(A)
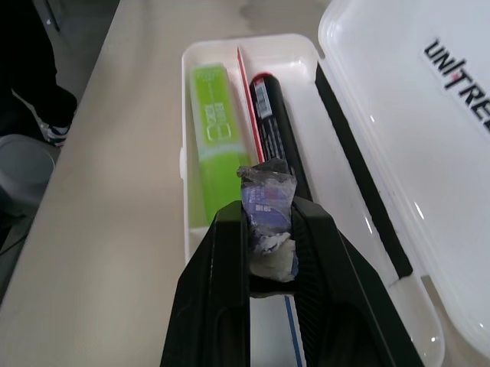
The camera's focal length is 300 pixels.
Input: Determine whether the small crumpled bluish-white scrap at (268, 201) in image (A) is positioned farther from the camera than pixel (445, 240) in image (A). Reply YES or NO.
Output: NO
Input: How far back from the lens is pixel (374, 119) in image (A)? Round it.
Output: 16 centimeters
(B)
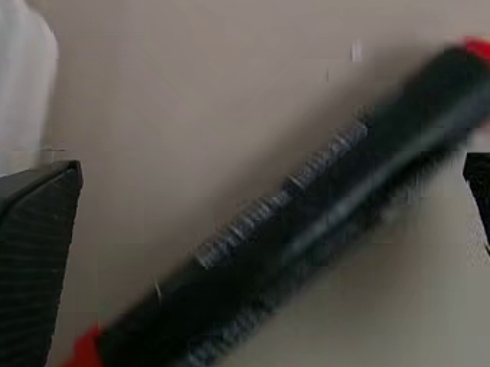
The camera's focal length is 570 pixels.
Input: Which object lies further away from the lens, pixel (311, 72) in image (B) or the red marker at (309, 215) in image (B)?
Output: Pixel (311, 72) in image (B)
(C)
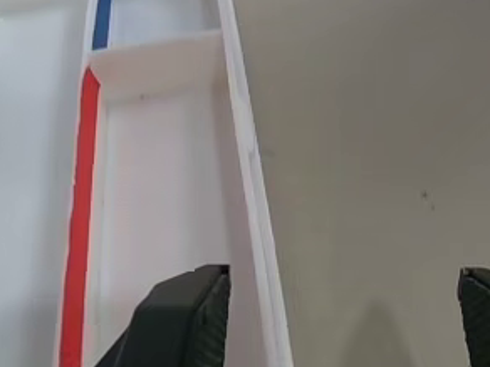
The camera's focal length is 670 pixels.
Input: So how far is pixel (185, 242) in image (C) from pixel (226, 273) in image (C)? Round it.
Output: 5 centimeters
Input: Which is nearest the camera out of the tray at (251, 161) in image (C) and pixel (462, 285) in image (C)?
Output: Pixel (462, 285) in image (C)
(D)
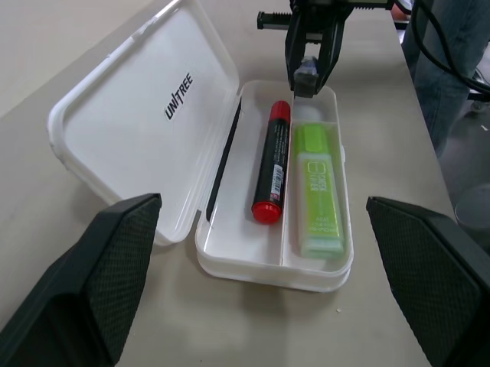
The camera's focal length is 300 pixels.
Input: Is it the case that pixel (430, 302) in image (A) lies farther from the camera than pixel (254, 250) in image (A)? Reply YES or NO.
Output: YES
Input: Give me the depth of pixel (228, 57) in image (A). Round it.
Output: 21 centimeters
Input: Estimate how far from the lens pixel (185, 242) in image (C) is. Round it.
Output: 15 centimeters
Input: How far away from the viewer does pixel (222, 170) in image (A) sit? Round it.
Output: 15 centimeters
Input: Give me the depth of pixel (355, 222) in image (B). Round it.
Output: 12 centimeters
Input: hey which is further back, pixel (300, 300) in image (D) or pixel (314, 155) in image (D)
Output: Pixel (314, 155) in image (D)
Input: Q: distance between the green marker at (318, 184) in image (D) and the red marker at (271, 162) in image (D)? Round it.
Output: 3 centimeters
